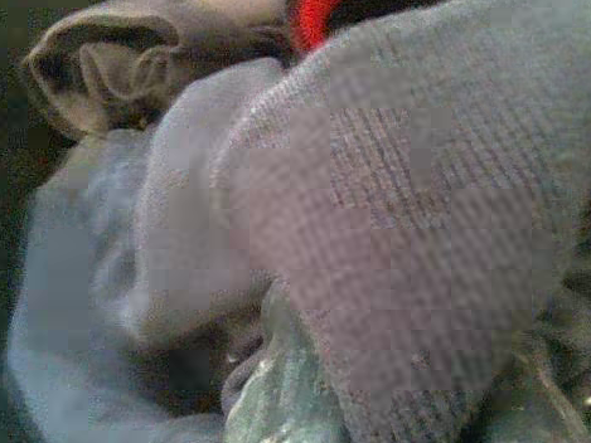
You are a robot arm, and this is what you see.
Input: What's the depth to the spot at pixel (315, 374) in mm? Roughly is fine.
Output: Approximately 59 mm
Input: Distance of the spot at pixel (494, 27) from the lens in mm? Roughly is fine.
Output: Approximately 65 mm
Input: In this picture, how far from the camera is the spot at pixel (487, 126) in mm? Roughly is fine.
Output: Approximately 59 mm
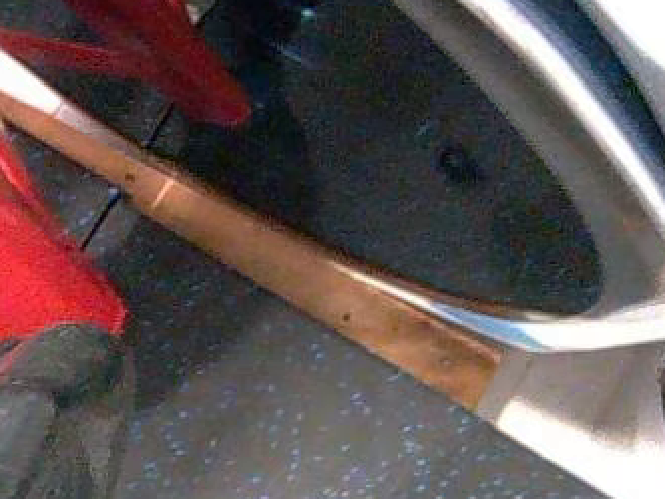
Input: What's the depth to the spot at pixel (621, 141) in mm? Roughly is fine.
Output: Approximately 190 mm
Input: Distance of the spot at pixel (217, 260) from the lens in mm? Roughly is fine.
Output: Approximately 656 mm
Input: In this picture, how far from the camera is the spot at pixel (159, 67) in mm? Roughly is fine.
Output: Approximately 503 mm
